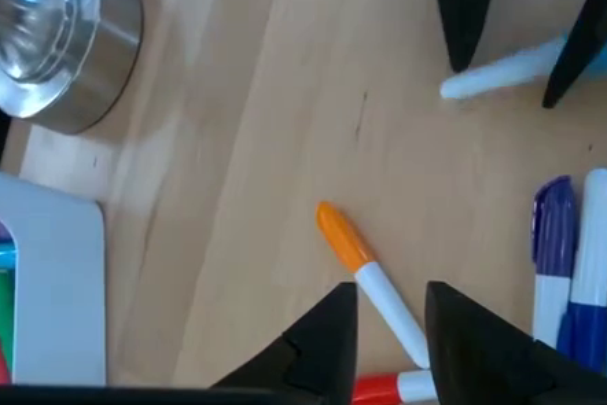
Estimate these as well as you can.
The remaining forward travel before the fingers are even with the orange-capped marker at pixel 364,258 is 9 cm.
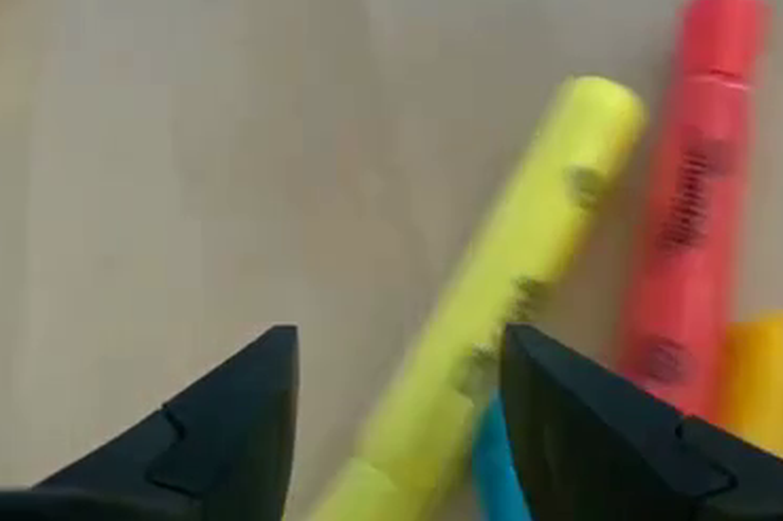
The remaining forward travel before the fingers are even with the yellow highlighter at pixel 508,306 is 2 cm.
